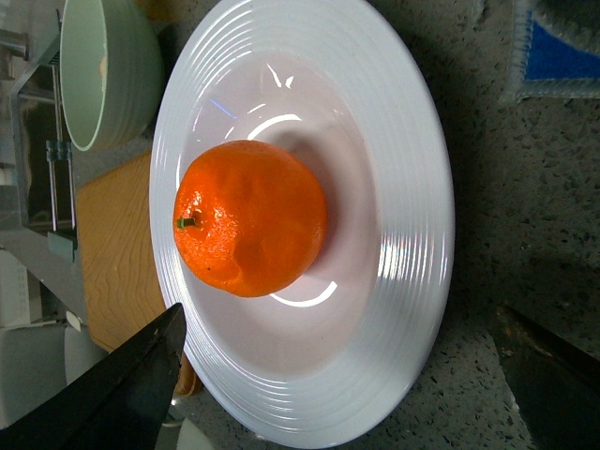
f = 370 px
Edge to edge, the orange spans 70 mm.
